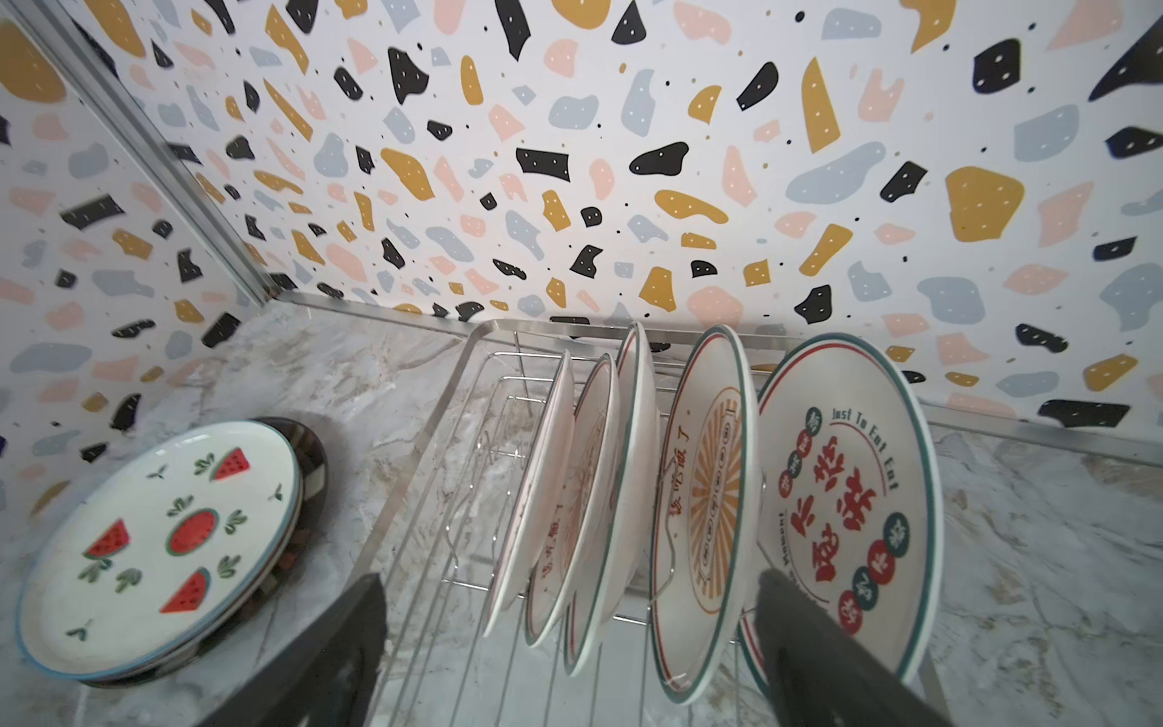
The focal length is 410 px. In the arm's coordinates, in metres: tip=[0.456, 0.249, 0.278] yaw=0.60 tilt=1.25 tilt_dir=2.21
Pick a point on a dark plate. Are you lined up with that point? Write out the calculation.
Dark plate: pixel (311, 466)
Going straight down, the gripper lands: below the picture
Offset right in the picture ≈ -0.295 m
Offset up in the picture ≈ 0.186 m
Picture right, in the arm's axes = (cos(yaw), sin(yaw)) = (cos(0.60), sin(0.60)) = (0.825, 0.565)
Picture up, in the arm's axes = (-sin(yaw), cos(yaw)) = (-0.565, 0.825)
Move = offset right × picture right + offset up × picture up = -0.295 × (0.825, 0.565) + 0.186 × (-0.565, 0.825) = (-0.348, -0.013) m
New position = tip + move = (0.456, 0.249) + (-0.348, -0.013) = (0.108, 0.236) m
Length of the move = √((-0.348)² + (-0.013)²) = 0.348 m
Lined up (within 0.02 m)? 0.348 ≥ 0.02, so no
